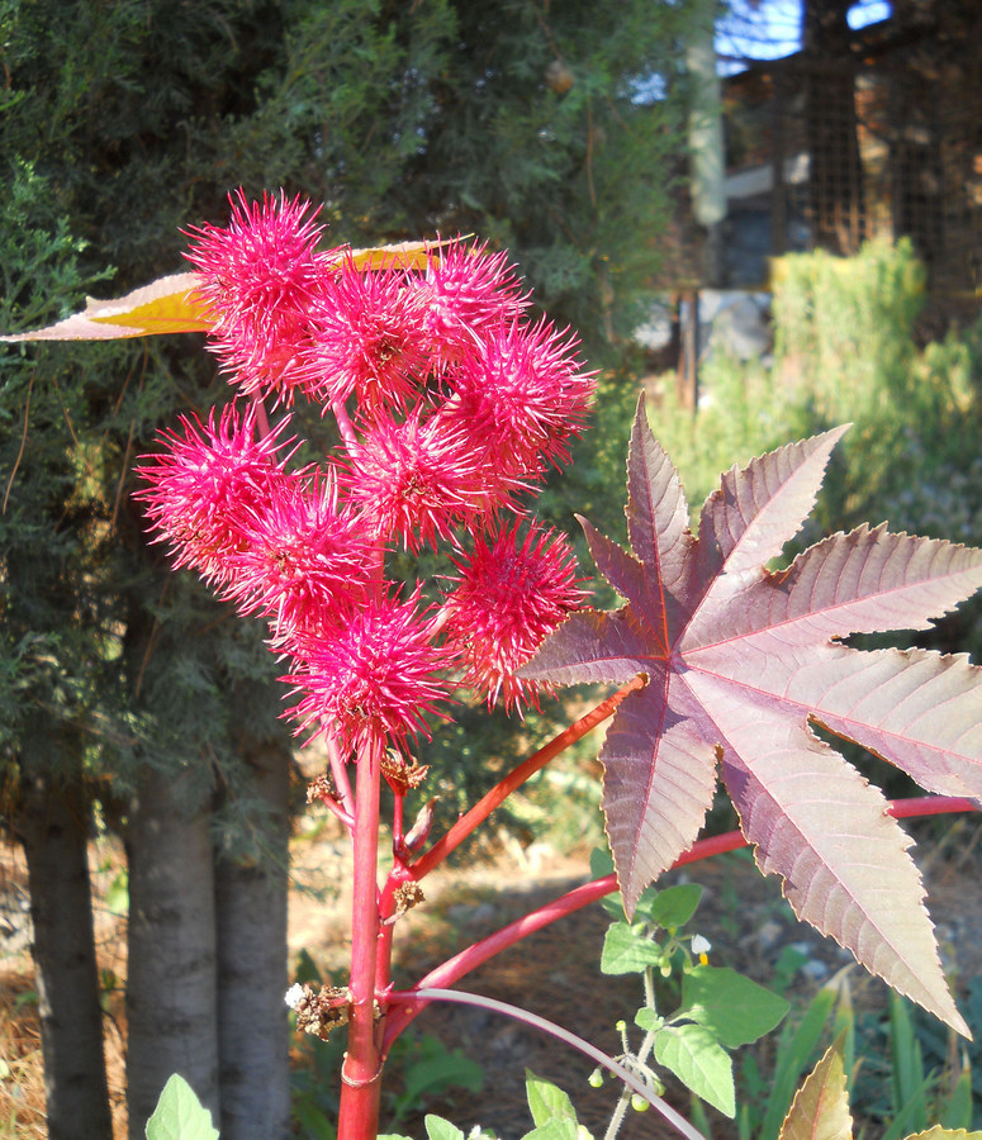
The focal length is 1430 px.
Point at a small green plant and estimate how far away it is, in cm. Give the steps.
Pixel: (689, 992)
Edges: (598, 853), (725, 1114)
Size in pixels = sqrt((725 - 598)**2 + (1114 - 853)**2) = 290 px
True size ~ 7.4 cm
Depth = focal length * true size / size in pixels = 1430 * 7.4 / 290 = 36.5 cm
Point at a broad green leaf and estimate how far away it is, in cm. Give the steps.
Pixel: (730, 1005)
Edges: (682, 984), (777, 1024)
Size in pixels = sqrt((777 - 682)**2 + (1024 - 984)**2) = 103 px
True size ~ 2.6 cm
Depth = focal length * true size / size in pixels = 1430 * 2.6 / 103 = 36.1 cm
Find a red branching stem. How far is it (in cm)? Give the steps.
Pixel: (596, 892)
Edges: (393, 1003), (971, 801)
Size in pixels = sqrt((971 - 393)**2 + (1003 - 801)**2) = 612 px
True size ~ 13.3 cm
Depth = focal length * true size / size in pixels = 1430 * 13.3 / 612 = 31.1 cm
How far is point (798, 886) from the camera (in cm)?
26.9
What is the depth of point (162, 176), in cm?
47.0
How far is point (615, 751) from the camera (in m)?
0.273
